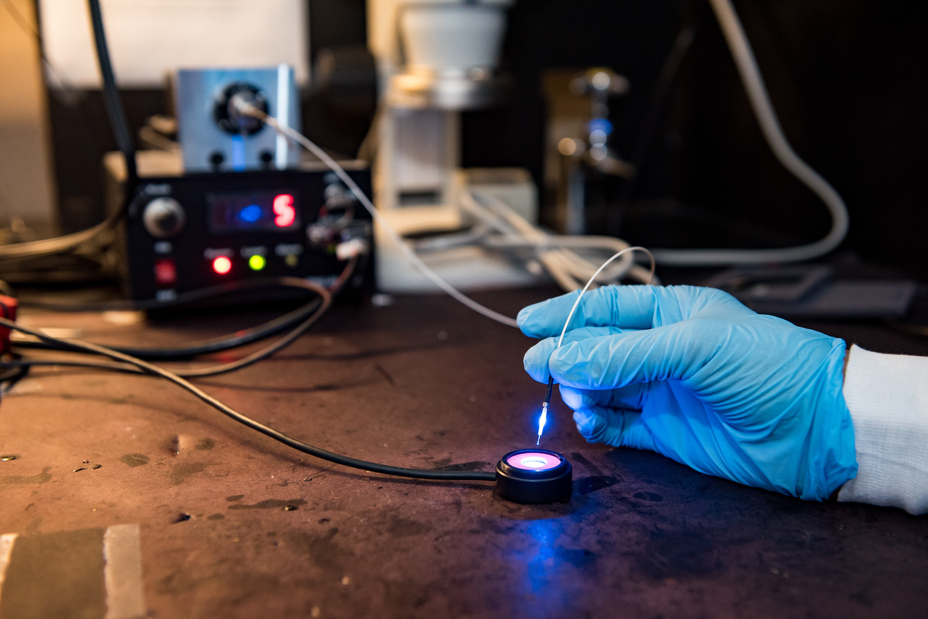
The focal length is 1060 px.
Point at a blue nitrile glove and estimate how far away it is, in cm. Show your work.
Location: (702, 383)
Endpoints: (518, 319), (852, 439)
Apparent span = sqrt((852 - 518)**2 + (439 - 319)**2) = 355 px
Actual span ~ 17.7 cm
Distance from the camera = focal length * actual span / apparent span = 1060 * 17.7 / 355 = 52.9 cm
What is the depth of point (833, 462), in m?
0.52
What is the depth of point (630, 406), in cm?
58.3
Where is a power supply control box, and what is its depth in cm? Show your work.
Location: (236, 226)
Endpoints: (120, 230), (370, 224)
Apparent span = sqrt((370 - 120)**2 + (230 - 224)**2) = 250 px
Actual span ~ 18.9 cm
Distance from the camera = focal length * actual span / apparent span = 1060 * 18.9 / 250 = 80.1 cm
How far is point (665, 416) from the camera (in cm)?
56.8
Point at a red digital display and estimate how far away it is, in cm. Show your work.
Location: (253, 211)
Endpoints: (210, 212), (299, 210)
Apparent span = sqrt((299 - 210)**2 + (212 - 210)**2) = 89 px
Actual span ~ 6.7 cm
Distance from the camera = focal length * actual span / apparent span = 1060 * 6.7 / 89 = 79.8 cm
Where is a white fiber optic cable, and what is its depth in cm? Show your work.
Location: (568, 321)
Endpoints: (536, 444), (626, 247)
Apparent span = sqrt((626 - 536)**2 + (444 - 247)**2) = 217 px
Actual span ~ 11.2 cm
Distance from the camera = focal length * actual span / apparent span = 1060 * 11.2 / 217 = 54.7 cm
